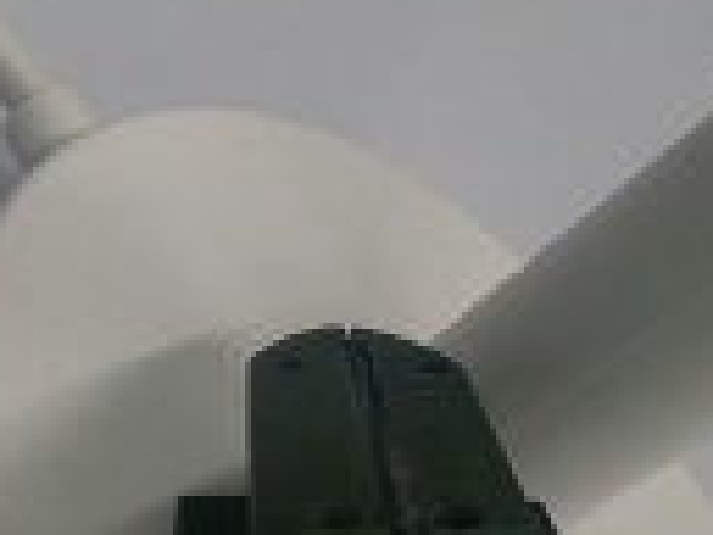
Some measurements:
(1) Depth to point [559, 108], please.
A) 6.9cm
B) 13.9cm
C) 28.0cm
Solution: C
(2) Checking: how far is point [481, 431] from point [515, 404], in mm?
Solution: 5mm
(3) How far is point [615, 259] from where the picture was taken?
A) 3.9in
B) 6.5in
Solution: A
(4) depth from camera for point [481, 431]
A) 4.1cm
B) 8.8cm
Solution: B
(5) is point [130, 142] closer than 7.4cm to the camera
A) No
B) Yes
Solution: A
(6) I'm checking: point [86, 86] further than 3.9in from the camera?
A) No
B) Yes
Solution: B
